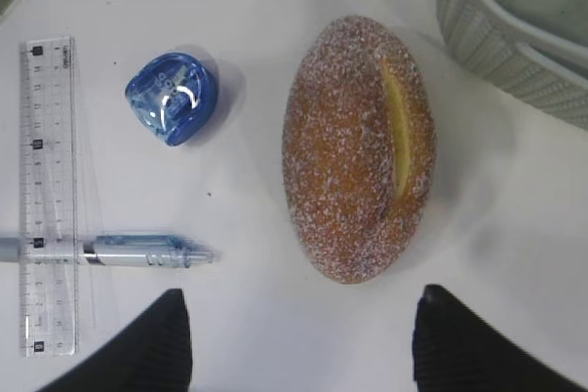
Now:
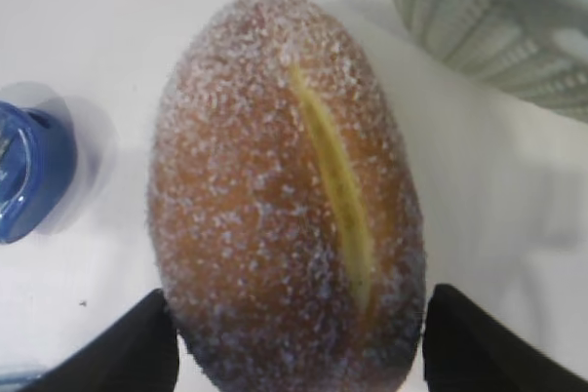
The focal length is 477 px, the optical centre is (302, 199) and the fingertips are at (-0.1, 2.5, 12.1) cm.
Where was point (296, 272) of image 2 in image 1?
[374, 166]
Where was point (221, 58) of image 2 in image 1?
[345, 48]
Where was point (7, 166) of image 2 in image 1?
[181, 96]
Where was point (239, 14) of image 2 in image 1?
[348, 25]
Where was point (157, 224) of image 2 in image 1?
[299, 131]
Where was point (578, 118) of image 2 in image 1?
[532, 104]
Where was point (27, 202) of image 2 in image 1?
[191, 120]
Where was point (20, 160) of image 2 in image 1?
[192, 93]
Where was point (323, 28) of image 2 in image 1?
[397, 44]
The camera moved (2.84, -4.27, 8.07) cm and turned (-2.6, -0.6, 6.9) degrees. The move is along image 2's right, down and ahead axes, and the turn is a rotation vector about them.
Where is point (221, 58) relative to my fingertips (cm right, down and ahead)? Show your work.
In image 1: (345, 48)
Lens distortion: small
Without the rotation = (345, 48) rotated by (2.6, 0.6, -6.9) degrees = (331, 19)
Disparity in x = 331 - 221 = 110 px
Pixels from centre = 331 - 302 = 29 px
Depth = (focal length * move right - pixels from centre * move ahead) / disparity = (477 * 2.84 - 29 * 8.07) / 110 = (1354.68 - 234.03) / 110 = 1120.65 / 110 = 10.2 cm
Right of the camera = (x - centre x) * depth / focal length = (221 - 302) * 10.2 / 477 = -1.7 cm
Down from the camera = (y - centre y) * depth / focal length = (58 - 199) * 10.2 / 477 = -3.0 cm
From the fingertips = (right, down, depth) - fingertips = (-1.7, -3.0, 10.2) - (-0.1, 2.5, 12.1) = (-1.6, -5.5, -1.9) cm
Between the fingers? no
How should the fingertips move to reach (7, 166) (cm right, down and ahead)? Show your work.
In image 1: (181, 96)
Lens distortion: small
Without the rotation = (181, 96) rotated by (2.6, 0.6, -6.9) degrees = (172, 89)
Disparity in x = 172 - 7 = 165 px
Pixels from centre = 172 - 302 = -130 px
Depth = (focal length * move right - pixels from centre * move ahead) / disparity = (477 * 2.84 - (-130) * 8.07) / 165 = (1354.68 - (-1049.1)) / 165 = 2403.78 / 165 = 14.6 cm
Right of the camera = (x - centre x) * depth / focal length = (7 - 302) * 14.6 / 477 = -9.0 cm
Down from the camera = (y - centre y) * depth / focal length = (166 - 199) * 14.6 / 477 = -1.0 cm
From the fingertips = (right, down, depth) - fingertips = (-9.0, -1.0, 14.6) - (-0.1, 2.5, 12.1) = (-8.9, -3.5, 2.5) cm
Between the fingers? no
